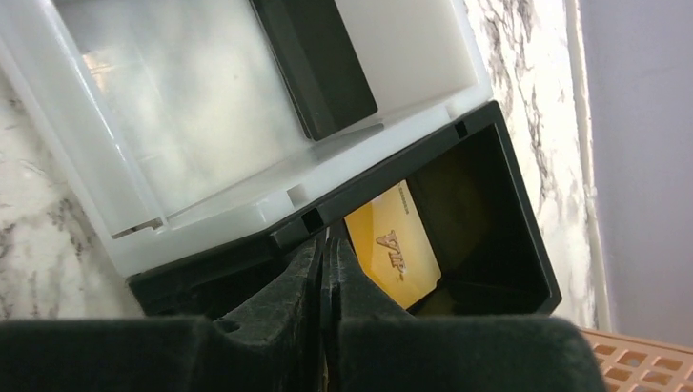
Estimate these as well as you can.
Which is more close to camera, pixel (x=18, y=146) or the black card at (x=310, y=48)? Pixel (x=18, y=146) is the nearer one.
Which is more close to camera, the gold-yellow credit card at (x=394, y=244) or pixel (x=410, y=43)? Pixel (x=410, y=43) is the nearer one.
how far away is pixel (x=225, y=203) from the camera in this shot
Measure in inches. It's roughly 6.2 inches from the lens.
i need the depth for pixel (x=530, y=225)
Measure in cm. Approximately 22.5 centimeters.
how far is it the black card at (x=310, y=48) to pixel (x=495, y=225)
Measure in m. roughly 0.145 meters
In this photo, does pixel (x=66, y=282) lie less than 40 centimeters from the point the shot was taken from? yes
